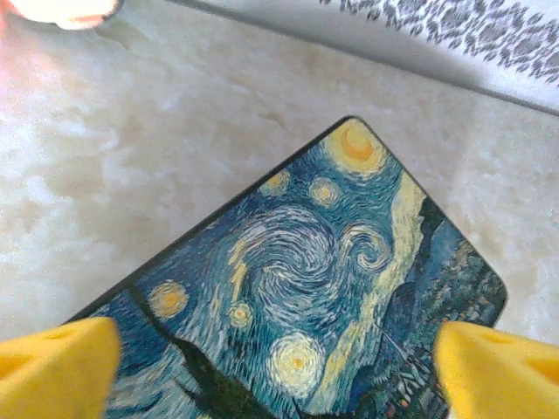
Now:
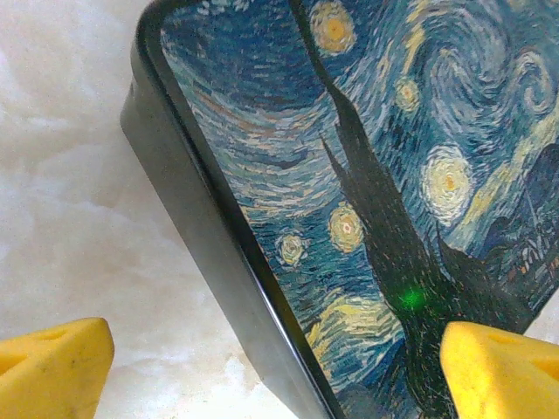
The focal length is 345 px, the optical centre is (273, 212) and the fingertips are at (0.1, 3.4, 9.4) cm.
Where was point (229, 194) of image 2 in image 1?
out of view
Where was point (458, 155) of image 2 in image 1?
[300, 338]
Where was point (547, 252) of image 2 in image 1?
[428, 377]
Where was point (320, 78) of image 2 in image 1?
[164, 337]
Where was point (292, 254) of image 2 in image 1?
out of view
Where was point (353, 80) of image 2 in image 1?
[191, 326]
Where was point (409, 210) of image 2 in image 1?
[262, 400]
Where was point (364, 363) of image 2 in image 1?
out of view
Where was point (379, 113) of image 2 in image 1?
[218, 338]
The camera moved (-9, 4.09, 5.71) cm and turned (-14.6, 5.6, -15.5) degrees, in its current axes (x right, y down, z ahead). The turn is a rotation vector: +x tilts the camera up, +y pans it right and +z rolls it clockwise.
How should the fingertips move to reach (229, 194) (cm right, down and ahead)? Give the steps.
In image 1: out of view, so can't triangulate
Depth ≈ 9.2 cm
Right of the camera = (x − centre x) × depth / focal length = (229 − 273) × 9.2 / 345 = -1.2 cm
Down from the camera = (y − centre y) × depth / focal length = (194 − 212) × 9.2 / 345 = -0.5 cm
Offset = (right, down, depth) − fingertips = (-1.2, -0.5, 9.2) − (0.1, 3.4, 9.4) = (-1.3, -3.9, -0.2) cm
Between the fingers? no
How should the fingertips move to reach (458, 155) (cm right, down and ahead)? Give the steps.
In image 1: (300, 338)
Lens distortion: small
With the camera's turn undone = (300, 338) rotated by (14.6, -5.6, 15.5) degrees = (245, 244)
Shift in x = 245 − 458 = -213 px
Pixels from centre = 245 − 273 = -28 px
Depth = (focal length × move right − pixels from centre × move ahead) / shift = (345 × (-9) − (-28) × 5.71) / (-213) = (-3105 − (-159.88)) / (-213) = -2945.12 / (-213) = 13.8 cm
Right of the camera = (x − centre x) × depth / focal length = (458 − 273) × 13.8 / 345 = 7.4 cm
Down from the camera = (y − centre y) × depth / focal length = (155 − 212) × 13.8 / 345 = -2.3 cm
Offset = (right, down, depth) − fingertips = (7.4, -2.3, 13.8) − (0.1, 3.4, 9.4) = (7.3, -5.7, 4.4) cm
Between the fingers? no
